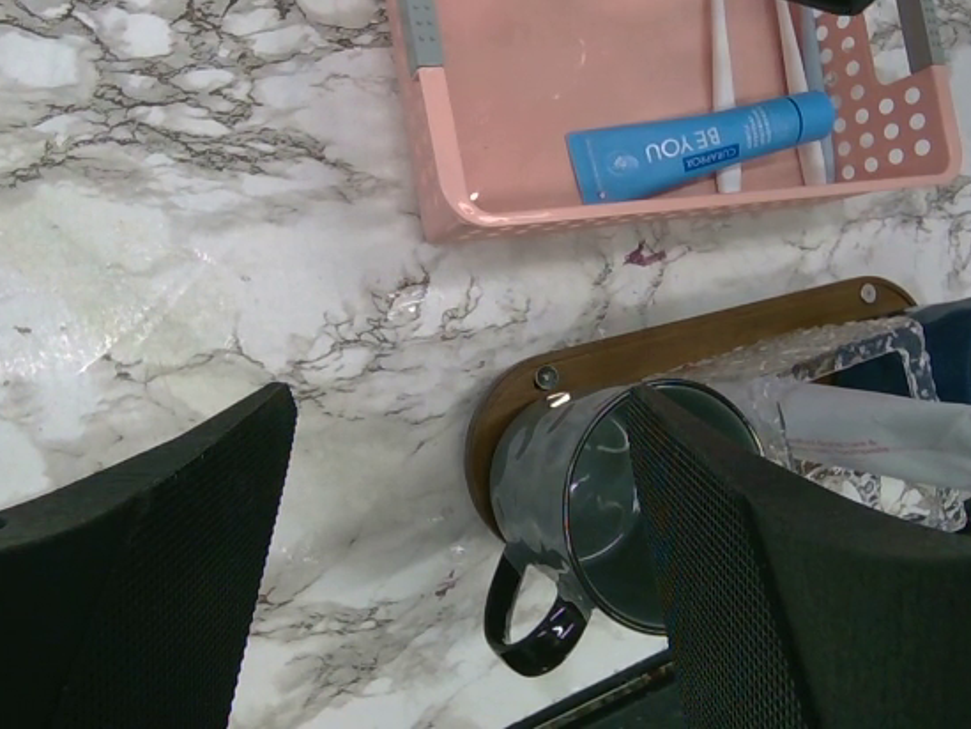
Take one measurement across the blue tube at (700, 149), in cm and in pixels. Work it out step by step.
Real size ≈ 15.1 cm
Edges: (573, 171), (831, 127)
Size in pixels = √((831 - 573)² + (171 - 127)²) = 262 px
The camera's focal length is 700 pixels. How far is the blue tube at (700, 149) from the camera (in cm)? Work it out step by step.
Depth = focal length × real size / size in pixels = 700 × 15.1 / 262 = 40.3 cm
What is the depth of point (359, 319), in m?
0.331
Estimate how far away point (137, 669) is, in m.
0.083
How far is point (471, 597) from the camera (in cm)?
33.7
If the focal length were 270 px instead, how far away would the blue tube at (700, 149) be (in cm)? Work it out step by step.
Depth = focal length × real size / size in pixels = 270 × 15.1 / 262 = 15.6 cm
